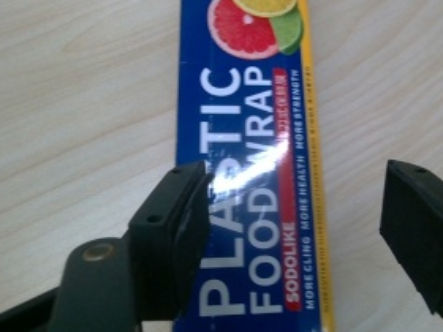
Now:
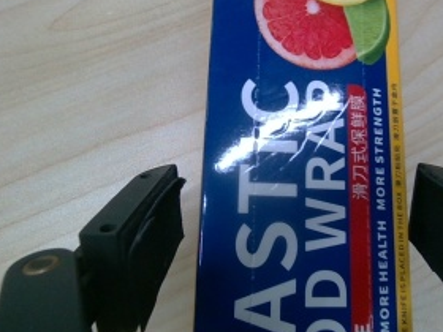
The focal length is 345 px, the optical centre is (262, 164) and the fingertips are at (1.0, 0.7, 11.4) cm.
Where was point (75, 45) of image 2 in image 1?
[83, 61]
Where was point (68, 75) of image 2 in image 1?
[79, 83]
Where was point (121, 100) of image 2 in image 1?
[119, 100]
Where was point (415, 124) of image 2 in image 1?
[350, 107]
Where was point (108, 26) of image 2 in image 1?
[107, 46]
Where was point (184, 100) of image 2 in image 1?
[166, 98]
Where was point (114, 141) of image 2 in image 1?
[115, 131]
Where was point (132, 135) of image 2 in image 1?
[128, 126]
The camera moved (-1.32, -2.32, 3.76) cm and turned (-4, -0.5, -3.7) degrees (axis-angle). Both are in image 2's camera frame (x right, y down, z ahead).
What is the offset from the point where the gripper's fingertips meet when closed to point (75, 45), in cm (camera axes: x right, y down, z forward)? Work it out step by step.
Same point in image 1: (83, 61)
Lens distortion: small
With the camera's turn undone = (83, 61) rotated by (4, 0.5, 3.7) degrees = (90, 23)
Shift in y = 23 - 45 = -22 px
Pixels from centre = 23 - 164 = -141 px
Depth = (focal length × move down - pixels from centre × move ahead) / shift = (345 × (-2.32) - (-141) × 3.76) / (-22) = (-800.4 - (-530.16)) / (-22) = -270.24 / (-22) = 12.3 cm
Right of the camera = (x - centre x) × depth / focal length = (75 - 262) × 12.3 / 345 = -6.7 cm
Down from the camera = (y - centre y) × depth / focal length = (45 - 164) × 12.3 / 345 = -4.2 cm
From the fingertips = (right, down, depth) - fingertips = (-6.7, -4.2, 12.3) - (1.0, 0.7, 11.4) = (-7.7, -4.9, 0.9) cm
Would closing now pinch that exact spot? no
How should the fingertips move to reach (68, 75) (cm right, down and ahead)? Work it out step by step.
Same point in image 1: (79, 83)
Lens distortion: small
With the camera's turn undone = (79, 83) rotated by (4, 0.5, 3.7) degrees = (86, 46)
Shift in y = 46 - 75 = -29 px
Pixels from centre = 46 - 164 = -118 px
Depth = (focal length × move down - pixels from centre × move ahead) / shift = (345 × (-2.32) - (-118) × 3.76) / (-29) = (-800.4 - (-443.68)) / (-29) = -356.72 / (-29) = 12.3 cm
Right of the camera = (x - centre x) × depth / focal length = (68 - 262) × 12.3 / 345 = -6.9 cm
Down from the camera = (y - centre y) × depth / focal length = (75 - 164) × 12.3 / 345 = -3.2 cm
From the fingertips = (right, down, depth) - fingertips = (-6.9, -3.2, 12.3) - (1.0, 0.7, 11.4) = (-7.9, -3.9, 0.9) cm
Would closing now pinch that exact spot? no
